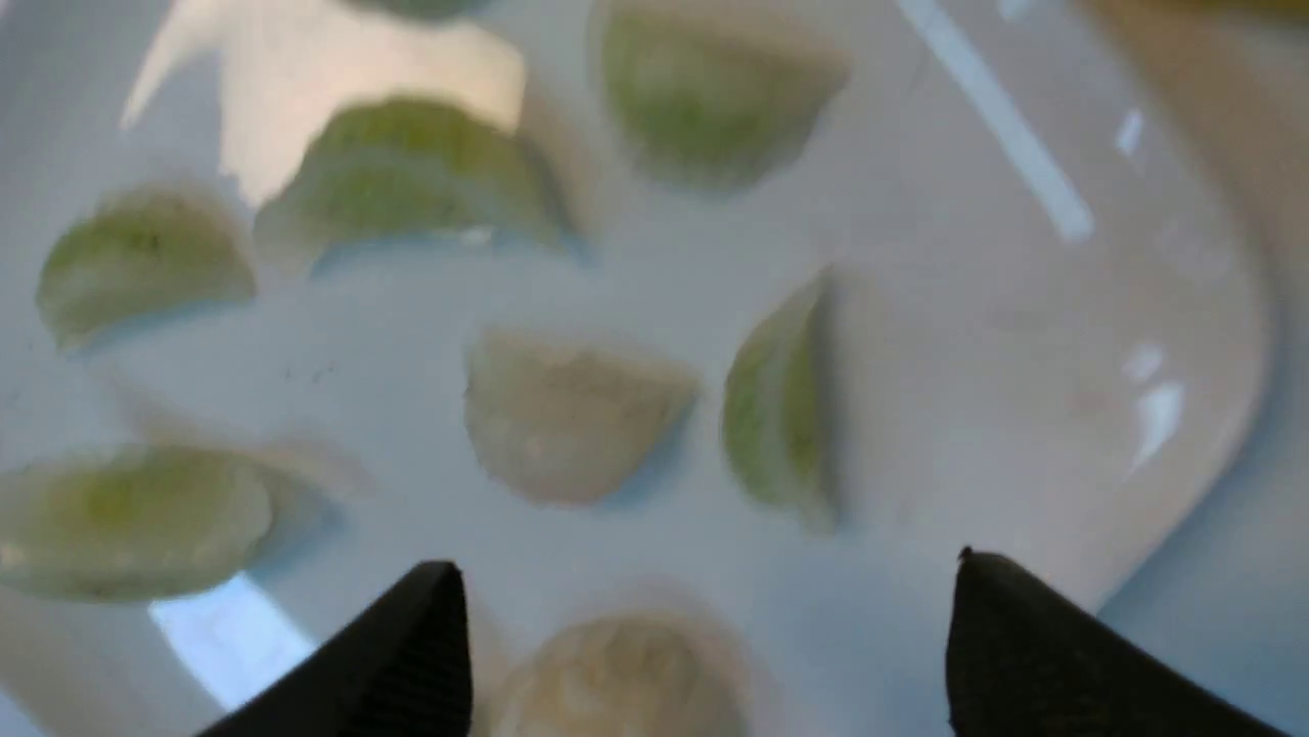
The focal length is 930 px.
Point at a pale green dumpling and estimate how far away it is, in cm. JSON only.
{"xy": [143, 262], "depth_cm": 20.0}
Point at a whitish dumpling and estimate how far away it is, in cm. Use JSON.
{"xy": [570, 407], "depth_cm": 18.9}
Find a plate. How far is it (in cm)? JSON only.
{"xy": [1051, 331], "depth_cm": 17.3}
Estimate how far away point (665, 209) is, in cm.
18.2
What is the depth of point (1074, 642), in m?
0.09
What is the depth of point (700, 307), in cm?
18.3
